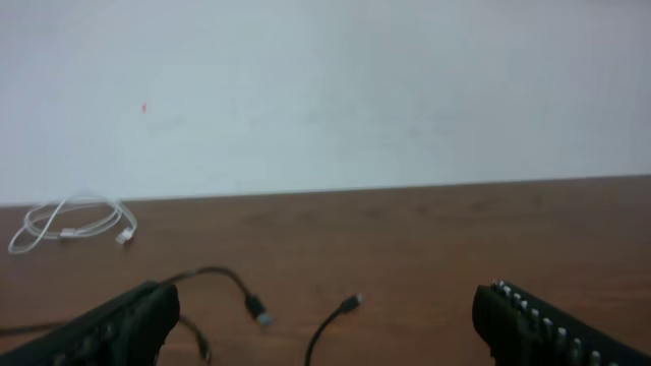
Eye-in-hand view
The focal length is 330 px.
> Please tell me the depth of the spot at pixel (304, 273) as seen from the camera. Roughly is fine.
0.42 metres from the camera.
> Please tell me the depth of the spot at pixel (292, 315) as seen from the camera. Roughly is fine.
0.35 metres from the camera.
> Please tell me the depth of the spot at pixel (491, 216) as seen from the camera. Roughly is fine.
0.57 metres from the camera.
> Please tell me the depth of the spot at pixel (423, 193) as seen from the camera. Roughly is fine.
0.64 metres from the camera.
